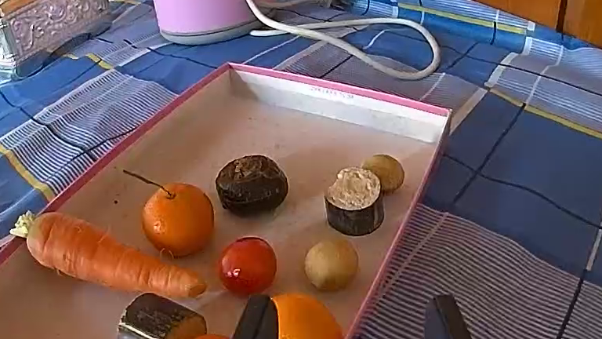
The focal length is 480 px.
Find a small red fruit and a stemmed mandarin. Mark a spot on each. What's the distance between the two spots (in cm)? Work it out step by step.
Small red fruit: pixel (247, 266), depth ≈ 22.7 cm
Stemmed mandarin: pixel (178, 218), depth ≈ 24.3 cm
Difference across the image ≈ 4.6 cm
Depth difference = 24.3 − 22.7 = 1.6 cm
Distance = √(difference across the image² + depth difference²) = √(4.6² + 1.6²) = 4.9 cm
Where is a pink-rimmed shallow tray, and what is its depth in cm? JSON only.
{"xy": [337, 98], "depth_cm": 35.7}
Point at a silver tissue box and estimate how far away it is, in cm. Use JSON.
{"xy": [43, 16], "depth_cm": 47.6}
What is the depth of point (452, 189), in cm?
31.4
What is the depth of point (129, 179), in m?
0.302
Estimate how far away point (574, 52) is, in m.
0.474
